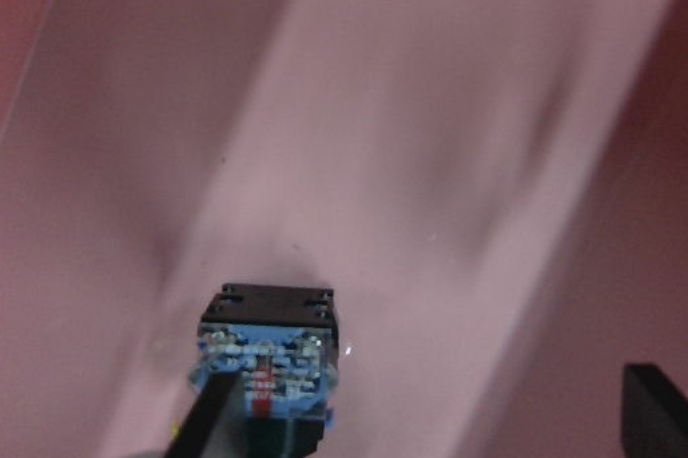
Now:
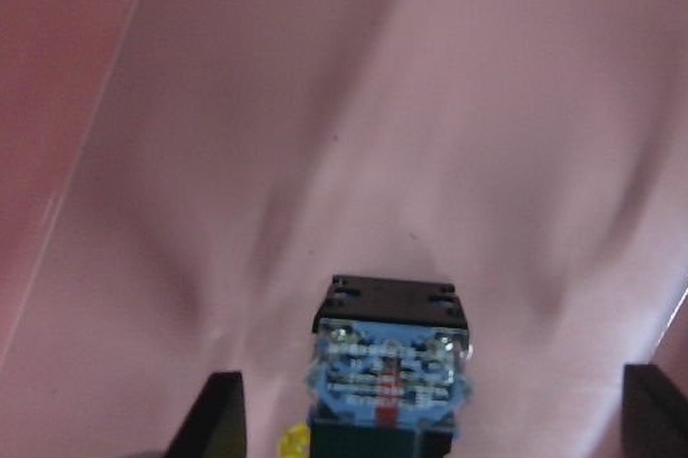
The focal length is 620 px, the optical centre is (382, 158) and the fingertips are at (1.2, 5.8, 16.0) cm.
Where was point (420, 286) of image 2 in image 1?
[300, 292]
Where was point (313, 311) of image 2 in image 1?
[199, 316]
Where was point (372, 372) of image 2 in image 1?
[246, 369]
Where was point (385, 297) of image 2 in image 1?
[265, 302]
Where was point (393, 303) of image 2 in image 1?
[270, 308]
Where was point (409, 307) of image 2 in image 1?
[284, 311]
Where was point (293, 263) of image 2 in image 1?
[186, 274]
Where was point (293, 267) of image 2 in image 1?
[187, 277]
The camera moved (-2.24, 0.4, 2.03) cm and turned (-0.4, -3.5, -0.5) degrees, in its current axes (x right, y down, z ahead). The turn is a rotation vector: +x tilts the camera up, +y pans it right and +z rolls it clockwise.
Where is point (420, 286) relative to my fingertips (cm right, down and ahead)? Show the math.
In image 1: (300, 292)
Lens distortion: small
With the camera's turn undone = (300, 292) rotated by (0.4, 3.5, 0.5) degrees = (337, 286)
Parallax in x = 337 - 420 = -83 px
Pixels from centre = 337 - 382 = -45 px
Depth = (focal length * move right - pixels from centre * move ahead) / parallax = (620 * (-2.24) - (-45) * 2.03) / (-83) = (-1388.8 - (-91.35)) / (-83) = -1297.45 / (-83) = 15.6 cm
Right of the camera = (x - centre x) * depth / focal length = (420 - 382) * 15.6 / 620 = 1.0 cm
Down from the camera = (y - centre y) * depth / focal length = (286 - 158) * 15.6 / 620 = 3.2 cm
Offset = (right, down, depth) - fingertips = (1.0, 3.2, 15.6) - (1.2, 5.8, 16.0) = (-0.2, -2.6, -0.4) cm
Between the fingers? no
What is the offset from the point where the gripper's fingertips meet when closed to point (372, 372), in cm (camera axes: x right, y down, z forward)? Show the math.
In image 1: (246, 369)
Lens distortion: small
With the camera's turn undone = (246, 369) rotated by (0.4, 3.5, 0.5) degrees = (284, 361)
Parallax in x = 284 - 372 = -88 px
Pixels from centre = 284 - 382 = -98 px
Depth = (focal length * move right - pixels from centre * move ahead) / parallax = (620 * (-2.24) - (-98) * 2.03) / (-88) = (-1388.8 - (-198.94)) / (-88) = -1189.86 / (-88) = 13.5 cm
Right of the camera = (x - centre x) * depth / focal length = (372 - 382) * 13.5 / 620 = -0.2 cm
Down from the camera = (y - centre y) * depth / focal length = (372 - 158) * 13.5 / 620 = 4.7 cm
Offset = (right, down, depth) - fingertips = (-0.2, 4.7, 13.5) - (1.2, 5.8, 16.0) = (-1.4, -1.1, -2.5) cm
Between the fingers? maybe
